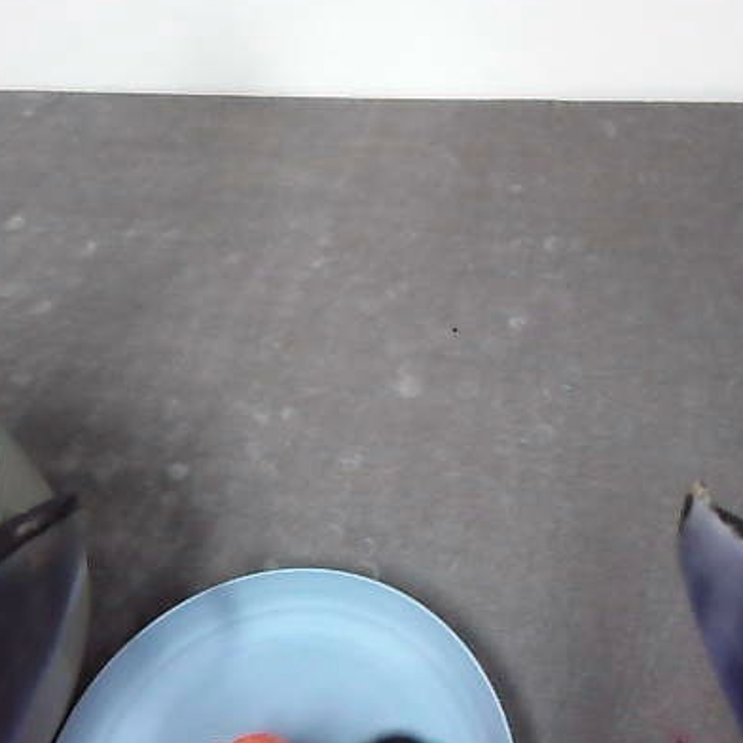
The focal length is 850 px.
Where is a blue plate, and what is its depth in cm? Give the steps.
Location: (325, 658)
Edge pixels: (90, 688), (491, 688)
Size in the image = 491 - 90 = 401 px
True size: about 17.7 cm
Depth = focal length * true size / size in the image = 850 * 17.7 / 401 = 37.5 cm
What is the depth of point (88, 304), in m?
0.603
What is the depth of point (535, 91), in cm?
73.7
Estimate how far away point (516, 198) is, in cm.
64.2
